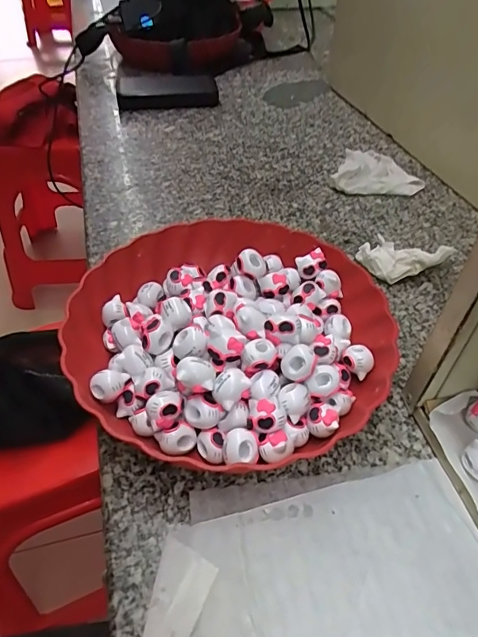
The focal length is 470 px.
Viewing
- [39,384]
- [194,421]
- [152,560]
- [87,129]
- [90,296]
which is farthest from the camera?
[87,129]

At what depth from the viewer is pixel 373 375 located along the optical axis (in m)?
0.35

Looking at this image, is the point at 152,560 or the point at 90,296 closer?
the point at 152,560

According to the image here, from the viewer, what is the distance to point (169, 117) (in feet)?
2.53

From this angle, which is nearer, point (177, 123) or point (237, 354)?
point (237, 354)

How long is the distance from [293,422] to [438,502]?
10.7 centimetres

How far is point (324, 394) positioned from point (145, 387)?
0.406 feet

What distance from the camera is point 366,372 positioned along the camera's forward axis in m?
0.35

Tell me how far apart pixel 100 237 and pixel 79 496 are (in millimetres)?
338

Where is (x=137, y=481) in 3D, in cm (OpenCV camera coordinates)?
(-6.8, 10.9, 31.4)

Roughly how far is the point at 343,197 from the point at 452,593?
441 millimetres

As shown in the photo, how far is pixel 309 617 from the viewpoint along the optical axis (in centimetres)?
25.9

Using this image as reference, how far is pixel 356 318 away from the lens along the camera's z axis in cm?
39.6

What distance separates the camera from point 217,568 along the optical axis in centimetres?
27.4

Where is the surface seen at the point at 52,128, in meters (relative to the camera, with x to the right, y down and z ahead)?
(-0.532, -0.544, 1.345)

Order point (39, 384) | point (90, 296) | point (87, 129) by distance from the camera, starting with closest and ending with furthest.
point (90, 296) < point (39, 384) < point (87, 129)

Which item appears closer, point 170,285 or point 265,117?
point 170,285

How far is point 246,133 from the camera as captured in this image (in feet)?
2.36

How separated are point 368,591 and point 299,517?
5.4 cm

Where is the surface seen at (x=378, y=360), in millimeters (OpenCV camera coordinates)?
(106, 32, 356)

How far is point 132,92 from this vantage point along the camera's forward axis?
2.483 ft

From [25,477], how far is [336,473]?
1.410ft

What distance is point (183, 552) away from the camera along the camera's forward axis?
0.28 m
